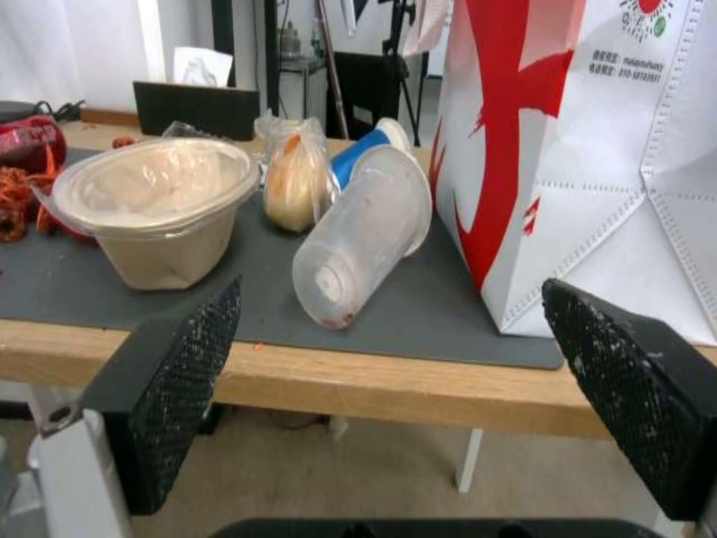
Question: The spot at pixel (101, 429) — depth (cm)?
Answer: 6.8 cm

Question: The spot at pixel (322, 456) — depth (cm)?
Answer: 117.5 cm

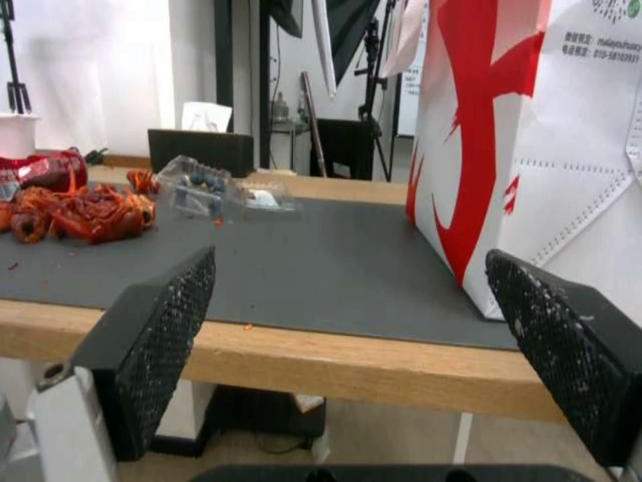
Question: The spot at pixel (332, 55) — depth (cm)?
Answer: 127.8 cm

Question: The spot at pixel (247, 320) — depth (cm)?
Answer: 24.1 cm

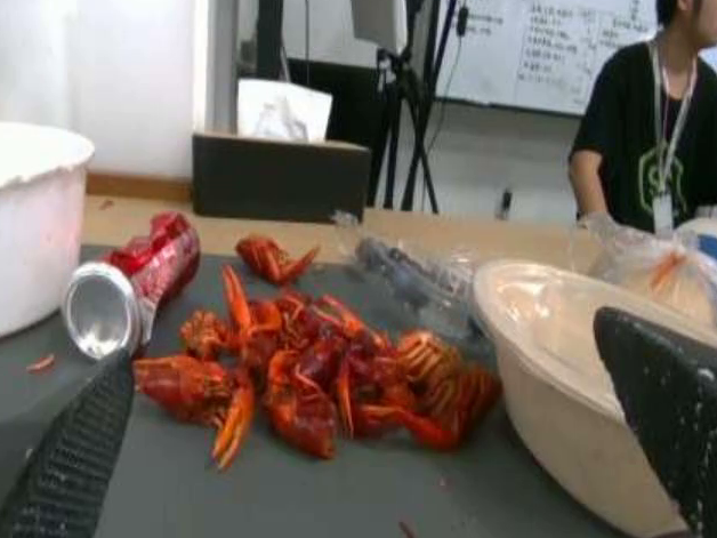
Question: The spot at pixel (21, 446) — depth (cm)?
Answer: 8.1 cm

Question: The spot at pixel (547, 192) — depth (cm)?
Answer: 301.4 cm

